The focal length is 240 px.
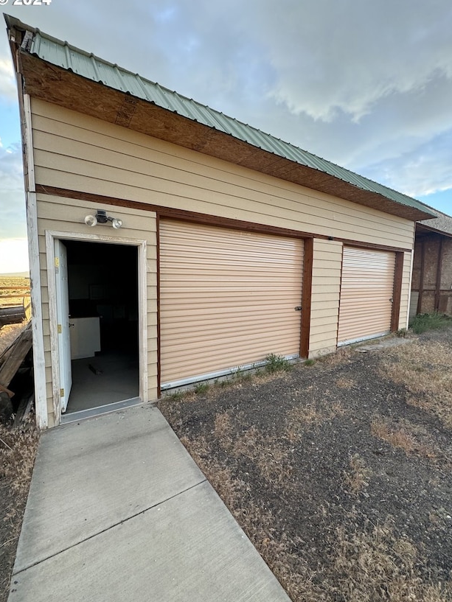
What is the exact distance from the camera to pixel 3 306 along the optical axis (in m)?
8.14

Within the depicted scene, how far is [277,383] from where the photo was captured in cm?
398

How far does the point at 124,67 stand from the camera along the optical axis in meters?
2.84

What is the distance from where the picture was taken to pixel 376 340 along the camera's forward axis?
6654 millimetres

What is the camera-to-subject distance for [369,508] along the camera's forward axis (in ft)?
5.91

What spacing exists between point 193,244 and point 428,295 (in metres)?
11.0

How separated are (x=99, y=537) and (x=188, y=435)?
113 centimetres

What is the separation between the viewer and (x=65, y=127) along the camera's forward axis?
2.61 m

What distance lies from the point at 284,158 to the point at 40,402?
4.35 meters

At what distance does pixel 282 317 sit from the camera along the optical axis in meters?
4.83

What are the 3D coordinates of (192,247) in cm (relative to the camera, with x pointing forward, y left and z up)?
(367, 51, 80)

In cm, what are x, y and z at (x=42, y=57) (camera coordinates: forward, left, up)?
(197, 147, 195)

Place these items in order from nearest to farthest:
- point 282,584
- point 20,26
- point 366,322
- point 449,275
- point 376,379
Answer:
point 282,584, point 20,26, point 376,379, point 366,322, point 449,275

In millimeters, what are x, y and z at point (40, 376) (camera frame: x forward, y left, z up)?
(2597, 1971, -799)

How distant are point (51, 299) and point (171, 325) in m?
1.46

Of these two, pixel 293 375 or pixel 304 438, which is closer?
pixel 304 438

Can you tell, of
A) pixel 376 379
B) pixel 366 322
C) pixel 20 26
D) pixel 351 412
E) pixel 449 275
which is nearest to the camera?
pixel 20 26

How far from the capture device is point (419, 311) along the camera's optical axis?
34.0 feet

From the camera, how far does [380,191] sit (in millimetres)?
5330

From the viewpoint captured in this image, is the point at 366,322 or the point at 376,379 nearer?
the point at 376,379

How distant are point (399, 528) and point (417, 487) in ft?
1.81

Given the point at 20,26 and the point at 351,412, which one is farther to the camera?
the point at 351,412

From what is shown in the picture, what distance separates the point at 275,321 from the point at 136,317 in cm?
496
